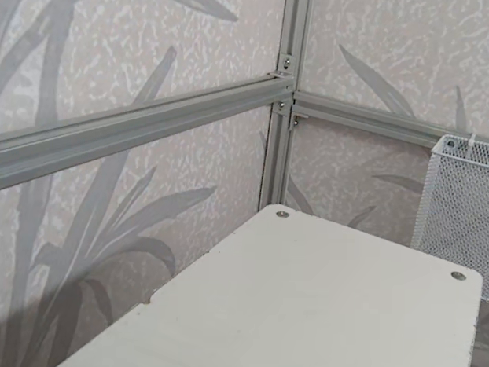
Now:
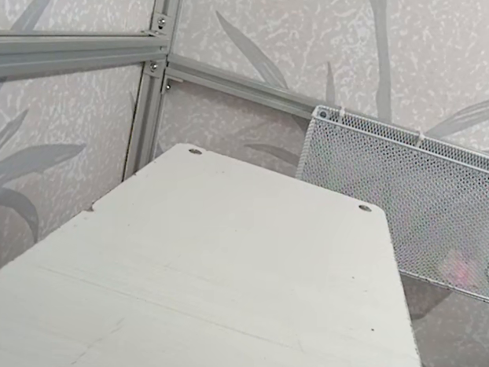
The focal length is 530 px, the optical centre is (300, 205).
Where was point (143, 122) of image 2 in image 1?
[275, 156]
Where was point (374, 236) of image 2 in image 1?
[457, 308]
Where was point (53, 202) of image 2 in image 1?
[187, 241]
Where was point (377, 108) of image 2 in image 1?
out of view
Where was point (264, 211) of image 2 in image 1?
[331, 290]
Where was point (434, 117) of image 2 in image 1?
out of view
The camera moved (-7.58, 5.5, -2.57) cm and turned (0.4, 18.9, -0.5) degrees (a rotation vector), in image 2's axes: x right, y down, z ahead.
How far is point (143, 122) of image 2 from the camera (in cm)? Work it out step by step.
Match in image 1: (275, 156)
Lens distortion: small, but non-square pixels can throw off triangulation
Depth ~ 84.7 cm
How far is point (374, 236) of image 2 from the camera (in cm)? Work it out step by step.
Match in image 1: (457, 308)
Lens distortion: small, but non-square pixels can throw off triangulation
Depth ~ 41.6 cm
